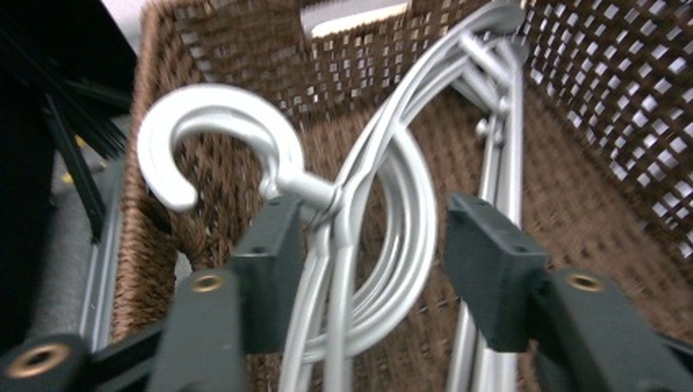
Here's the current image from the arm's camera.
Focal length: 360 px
(1) Where in the image do you see a hook, and how far from the camera (in inches)?
Solution: (213, 123), 6.2 inches
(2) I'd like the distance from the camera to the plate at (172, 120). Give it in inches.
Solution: Not visible.
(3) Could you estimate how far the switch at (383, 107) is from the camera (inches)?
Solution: Not in view.
(4) What's the camera depth reading for the surface at (455, 160) (inches)?
Solution: About 10.3 inches.
